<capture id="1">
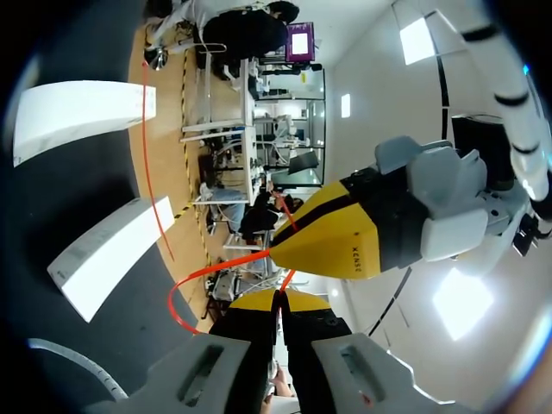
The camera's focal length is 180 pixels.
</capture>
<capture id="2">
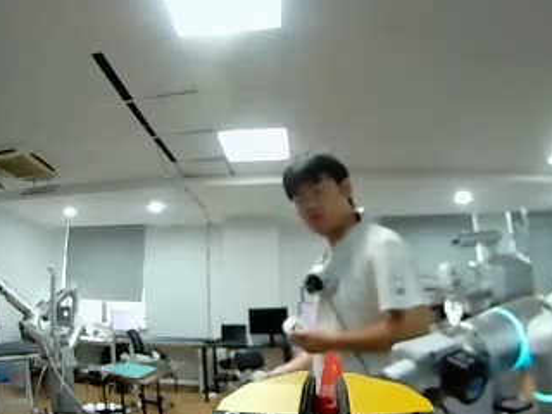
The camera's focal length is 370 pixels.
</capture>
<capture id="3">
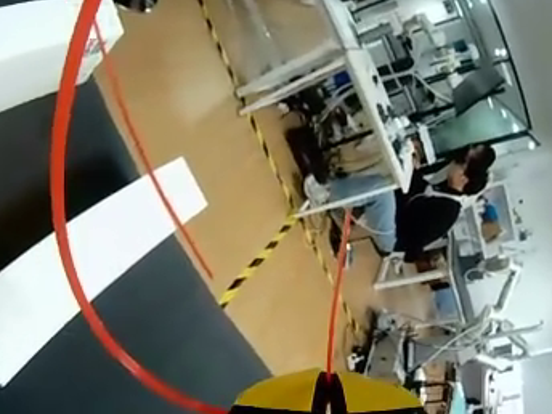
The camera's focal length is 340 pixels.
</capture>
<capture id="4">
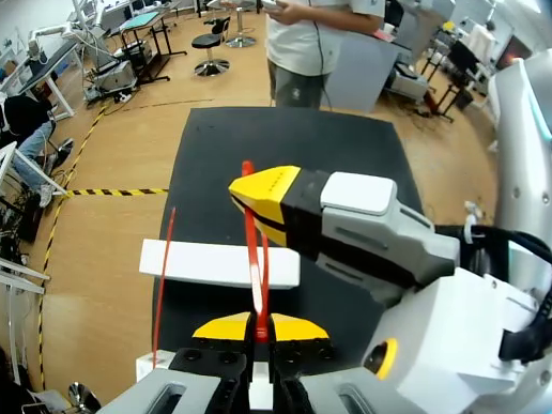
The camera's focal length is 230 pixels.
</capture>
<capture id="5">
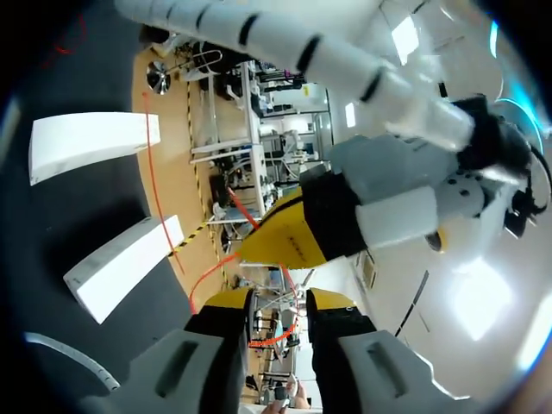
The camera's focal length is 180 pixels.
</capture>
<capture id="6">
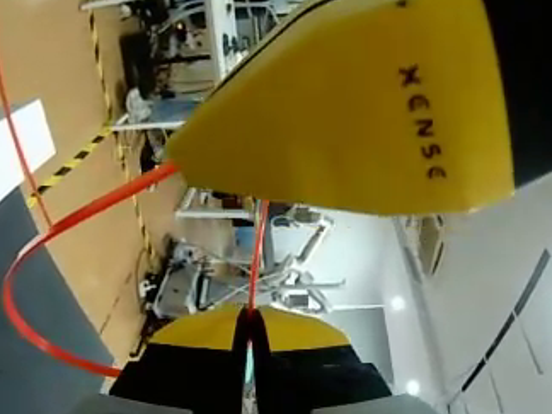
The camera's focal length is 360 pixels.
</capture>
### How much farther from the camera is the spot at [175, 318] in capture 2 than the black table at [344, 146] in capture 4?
4.39 m.

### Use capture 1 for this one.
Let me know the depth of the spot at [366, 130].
Roughly 2.98 m.

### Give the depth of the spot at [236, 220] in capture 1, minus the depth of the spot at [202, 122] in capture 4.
1.60 m.

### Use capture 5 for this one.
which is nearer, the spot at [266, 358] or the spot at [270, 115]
The spot at [266, 358].

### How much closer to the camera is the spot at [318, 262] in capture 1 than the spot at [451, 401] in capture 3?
1.50 m.

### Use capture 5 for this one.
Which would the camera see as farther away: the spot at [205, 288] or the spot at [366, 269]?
The spot at [366, 269].

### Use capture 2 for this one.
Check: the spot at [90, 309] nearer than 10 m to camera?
Yes.

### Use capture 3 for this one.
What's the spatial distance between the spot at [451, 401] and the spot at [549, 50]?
Roughly 4.01 m.

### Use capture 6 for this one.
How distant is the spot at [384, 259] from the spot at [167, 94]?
Roughly 4.34 m.

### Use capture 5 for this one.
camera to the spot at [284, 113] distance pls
Roughly 5.08 m.

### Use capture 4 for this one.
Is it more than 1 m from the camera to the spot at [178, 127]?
Yes.

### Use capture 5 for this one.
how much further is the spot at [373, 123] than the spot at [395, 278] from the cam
Roughly 0.45 m.

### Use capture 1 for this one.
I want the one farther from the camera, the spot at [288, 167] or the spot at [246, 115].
The spot at [288, 167].

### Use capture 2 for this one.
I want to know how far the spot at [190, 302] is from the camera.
Roughly 5.04 m.

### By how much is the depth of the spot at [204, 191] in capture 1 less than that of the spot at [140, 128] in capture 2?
0.87 m.

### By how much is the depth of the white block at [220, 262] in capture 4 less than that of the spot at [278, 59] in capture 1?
1.73 m.

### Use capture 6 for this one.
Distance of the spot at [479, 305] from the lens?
Roughly 2.60 m.

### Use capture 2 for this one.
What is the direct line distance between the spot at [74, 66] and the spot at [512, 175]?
Roughly 4.70 m.

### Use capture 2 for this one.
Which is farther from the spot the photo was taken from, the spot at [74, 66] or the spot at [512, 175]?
The spot at [512, 175].

